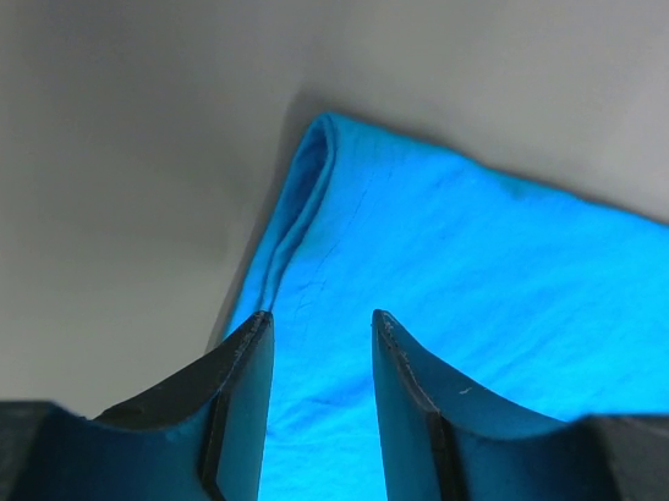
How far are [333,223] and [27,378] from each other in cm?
12.2

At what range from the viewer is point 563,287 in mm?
222

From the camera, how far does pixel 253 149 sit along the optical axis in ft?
0.50

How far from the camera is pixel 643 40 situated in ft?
0.59

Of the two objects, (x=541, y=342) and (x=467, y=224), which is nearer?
(x=467, y=224)

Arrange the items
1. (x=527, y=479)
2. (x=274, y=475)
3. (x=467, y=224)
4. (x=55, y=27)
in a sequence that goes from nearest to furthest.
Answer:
1. (x=527, y=479)
2. (x=55, y=27)
3. (x=467, y=224)
4. (x=274, y=475)

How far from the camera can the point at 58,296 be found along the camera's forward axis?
0.15 meters

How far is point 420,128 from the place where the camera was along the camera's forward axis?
16.8 cm

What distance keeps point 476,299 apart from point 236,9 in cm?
14.6

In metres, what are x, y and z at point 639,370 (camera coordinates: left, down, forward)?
(-0.175, 0.069, 0.276)

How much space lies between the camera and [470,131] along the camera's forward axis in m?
0.17

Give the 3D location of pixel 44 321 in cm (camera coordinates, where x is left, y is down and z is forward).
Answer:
(9.8, 2.4, 15.7)

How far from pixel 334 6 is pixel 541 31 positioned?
0.245 ft

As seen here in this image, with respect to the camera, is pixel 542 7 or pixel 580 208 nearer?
pixel 542 7

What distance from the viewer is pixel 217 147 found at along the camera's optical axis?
15.0 cm

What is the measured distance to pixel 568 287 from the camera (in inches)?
8.80

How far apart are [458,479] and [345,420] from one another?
0.564ft

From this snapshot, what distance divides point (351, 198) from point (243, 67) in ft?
0.17

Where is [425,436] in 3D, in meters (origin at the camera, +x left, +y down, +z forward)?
(-0.013, 0.027, 0.070)

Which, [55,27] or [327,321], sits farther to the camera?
[327,321]

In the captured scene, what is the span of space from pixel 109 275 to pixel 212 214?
4.0cm

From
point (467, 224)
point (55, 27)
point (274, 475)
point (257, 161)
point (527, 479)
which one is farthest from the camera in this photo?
point (274, 475)

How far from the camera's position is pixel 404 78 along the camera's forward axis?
0.16 meters
